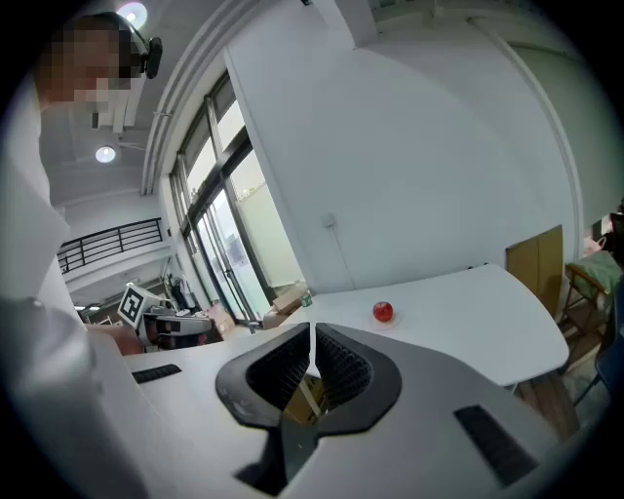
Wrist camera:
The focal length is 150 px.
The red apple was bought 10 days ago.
- If I drew a straight line from the surface at [440, 328] to the apple @ [381, 310], how long would it be in cm? Round it. Tell me briefly.
- 21 cm or so.
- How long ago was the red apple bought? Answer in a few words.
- 10 days ago
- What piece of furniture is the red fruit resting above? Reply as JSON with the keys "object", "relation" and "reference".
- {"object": "red fruit", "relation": "on", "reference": "white table"}
- dist the surface at [380, 268] to the surface at [342, 205] in cm? Round it. Tell me briefly.
- They're about 46 cm apart.
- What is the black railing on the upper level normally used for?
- keeping people from falling
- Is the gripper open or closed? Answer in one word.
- Closed
- Give the 3D distance separating the surface at [317, 154] and the surface at [346, 248]. [cm] Round it. Tell me briefly.
- About 64 cm, straight-line.
- What's the distance to the surface at [261, 313] from the camera position in cm? Round it. Tell me briefly.
- Somewhere near 217 cm.
